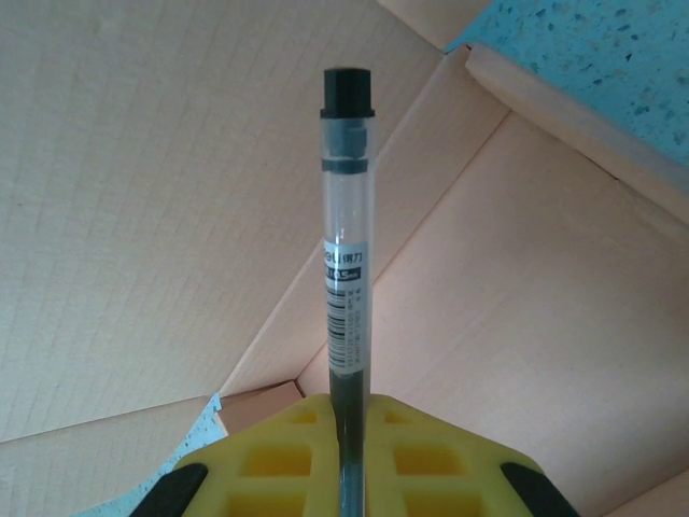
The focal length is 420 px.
<question>Estimate the camera's range to point 476,282.</question>
<answer>13.9 centimetres</answer>
<question>Along the optical axis, what's the offset from point 258,447 to point 593,463?</question>
<answer>4.8 centimetres</answer>
<question>Where along the depth axis is point 554,393, counting from the camera?</question>
<answer>12.5 centimetres</answer>
<question>Which sits closer to the camera, point 359,178 or point 550,278, in this frame?</question>
<answer>Point 359,178</answer>
<question>What is the distance between point 258,447 and point 593,463, measured point to point?</question>
<answer>10.2 centimetres</answer>
<question>What is the depth value of point 605,257?</question>
<answer>11.6 centimetres</answer>
